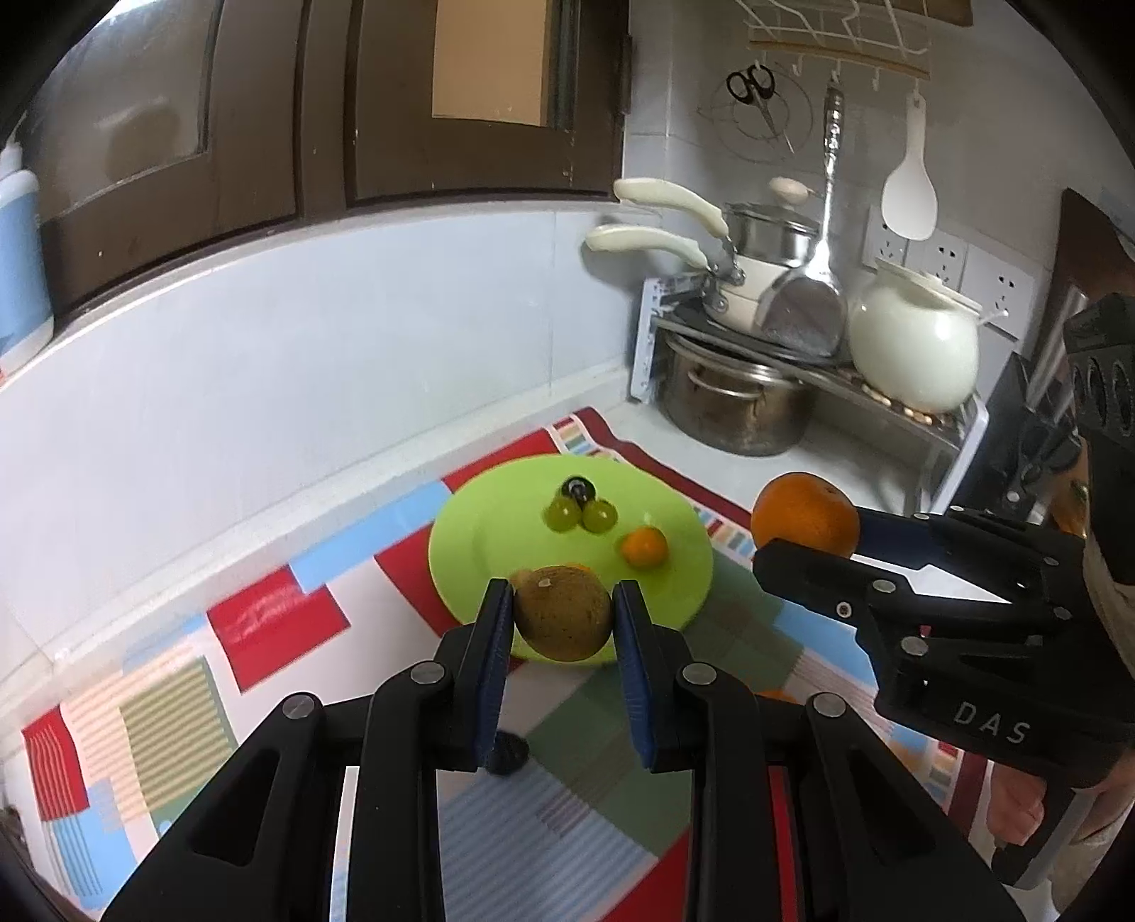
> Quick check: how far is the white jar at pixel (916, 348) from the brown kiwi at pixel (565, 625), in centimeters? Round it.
approximately 40 cm
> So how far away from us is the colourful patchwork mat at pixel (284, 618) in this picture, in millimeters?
approximately 271 mm
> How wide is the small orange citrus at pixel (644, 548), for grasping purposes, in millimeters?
approximately 35 mm
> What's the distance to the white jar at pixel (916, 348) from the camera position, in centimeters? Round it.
approximately 29 cm
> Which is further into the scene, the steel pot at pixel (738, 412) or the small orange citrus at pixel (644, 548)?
the steel pot
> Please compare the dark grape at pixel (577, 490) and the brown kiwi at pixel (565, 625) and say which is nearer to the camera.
the brown kiwi
